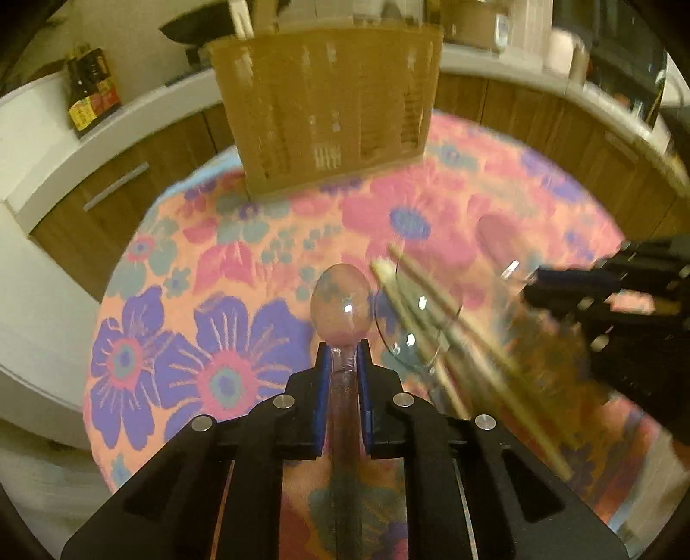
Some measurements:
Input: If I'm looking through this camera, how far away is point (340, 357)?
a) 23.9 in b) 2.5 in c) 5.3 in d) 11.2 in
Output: c
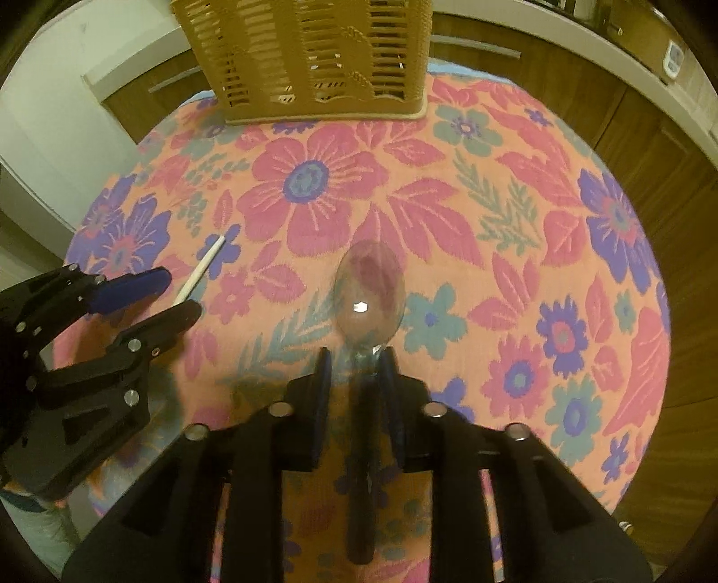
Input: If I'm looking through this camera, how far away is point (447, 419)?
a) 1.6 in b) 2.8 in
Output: b
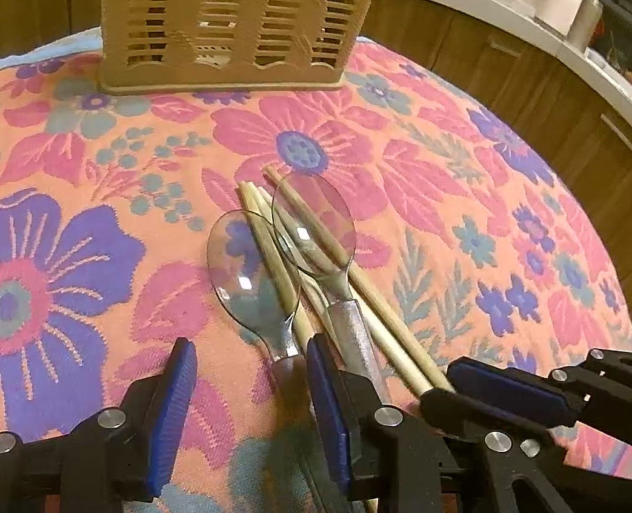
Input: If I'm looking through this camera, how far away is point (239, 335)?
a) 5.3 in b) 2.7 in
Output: a
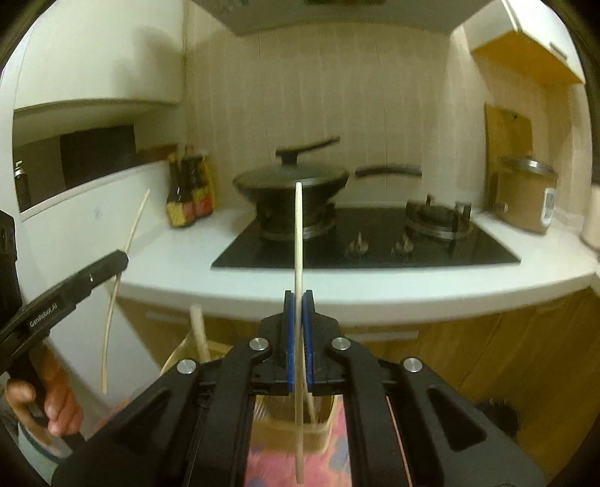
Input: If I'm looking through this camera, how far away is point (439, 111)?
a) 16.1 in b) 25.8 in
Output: b
